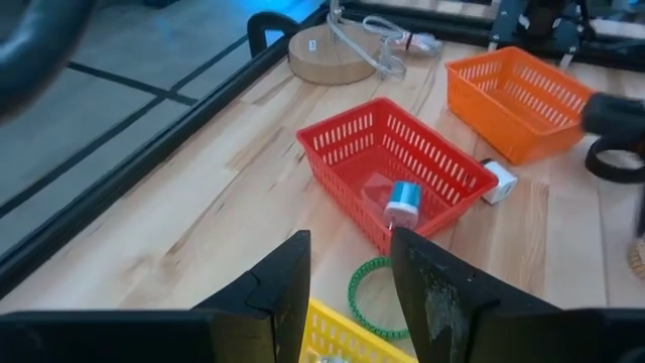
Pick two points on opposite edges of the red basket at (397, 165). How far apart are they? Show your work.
Actual size ~ 11.5 cm
Edges: (341, 209), (430, 128)
Size in pixels = sqrt((430 - 341)**2 + (209 - 128)**2) = 120 px
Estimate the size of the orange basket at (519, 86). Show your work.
Actual size ~ 16.2 cm
Edges: (446, 66), (578, 141)
Size in pixels = sqrt((578 - 446)**2 + (141 - 66)**2) = 152 px
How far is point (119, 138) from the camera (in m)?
1.800
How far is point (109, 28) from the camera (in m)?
2.869
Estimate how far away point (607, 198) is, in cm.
32.1
